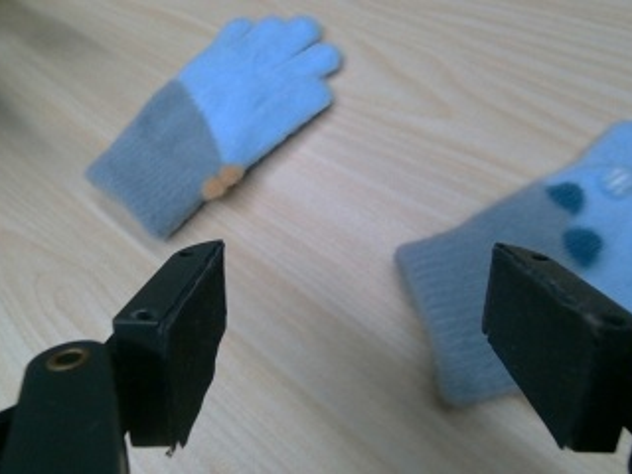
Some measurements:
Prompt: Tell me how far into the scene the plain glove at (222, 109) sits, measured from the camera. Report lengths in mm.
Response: about 201 millimetres

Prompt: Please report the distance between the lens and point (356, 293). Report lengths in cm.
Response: about 16.3 centimetres

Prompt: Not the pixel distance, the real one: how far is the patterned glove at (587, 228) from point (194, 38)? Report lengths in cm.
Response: about 22.0 centimetres

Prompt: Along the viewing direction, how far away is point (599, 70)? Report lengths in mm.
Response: about 188 millimetres

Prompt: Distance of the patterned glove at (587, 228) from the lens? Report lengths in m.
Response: about 0.145 metres

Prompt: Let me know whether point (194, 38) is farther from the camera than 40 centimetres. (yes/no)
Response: no

